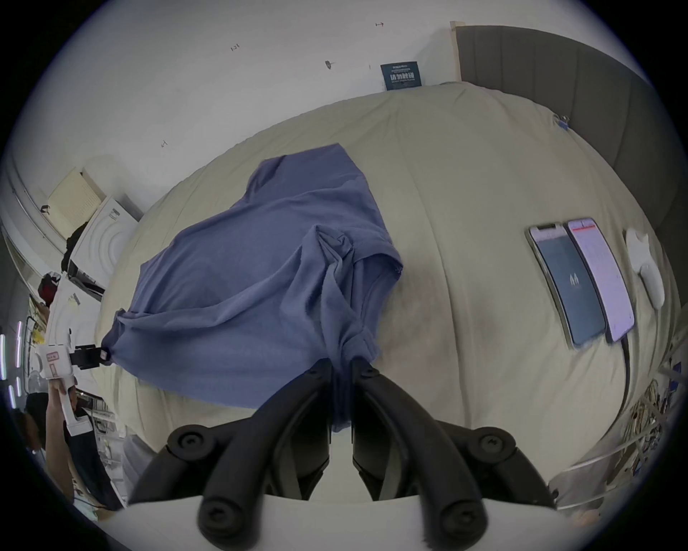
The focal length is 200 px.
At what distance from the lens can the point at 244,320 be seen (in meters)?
0.193

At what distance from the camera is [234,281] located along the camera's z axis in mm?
231

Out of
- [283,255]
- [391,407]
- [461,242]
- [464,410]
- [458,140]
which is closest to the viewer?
[391,407]

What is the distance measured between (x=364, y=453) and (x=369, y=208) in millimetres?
226

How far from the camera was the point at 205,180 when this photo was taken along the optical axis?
571 millimetres

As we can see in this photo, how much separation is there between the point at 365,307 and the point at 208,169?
3.067 ft

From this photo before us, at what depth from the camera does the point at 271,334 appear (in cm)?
17.9

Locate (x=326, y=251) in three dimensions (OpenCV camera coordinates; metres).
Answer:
(-0.016, -0.021, 0.179)

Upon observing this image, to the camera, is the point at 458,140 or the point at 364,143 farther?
the point at 364,143

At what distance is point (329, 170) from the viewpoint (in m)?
0.296

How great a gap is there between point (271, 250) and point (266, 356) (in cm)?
12.4

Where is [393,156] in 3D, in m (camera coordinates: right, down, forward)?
(0.080, -0.190, 0.285)

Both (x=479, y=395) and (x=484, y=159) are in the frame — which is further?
(x=484, y=159)

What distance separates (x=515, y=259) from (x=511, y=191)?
0.112 meters

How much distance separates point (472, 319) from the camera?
15.0 centimetres

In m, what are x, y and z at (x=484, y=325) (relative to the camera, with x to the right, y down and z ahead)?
(0.120, 0.042, 0.145)

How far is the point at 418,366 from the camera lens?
146 mm

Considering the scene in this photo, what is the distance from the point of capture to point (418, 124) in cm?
32.7

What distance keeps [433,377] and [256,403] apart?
158mm

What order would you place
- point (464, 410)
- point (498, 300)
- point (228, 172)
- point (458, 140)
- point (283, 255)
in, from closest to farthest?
point (464, 410), point (498, 300), point (283, 255), point (458, 140), point (228, 172)

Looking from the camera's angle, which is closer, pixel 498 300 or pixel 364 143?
pixel 498 300

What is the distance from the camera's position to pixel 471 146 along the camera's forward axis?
0.254 meters

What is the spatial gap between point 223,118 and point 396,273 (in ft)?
3.802
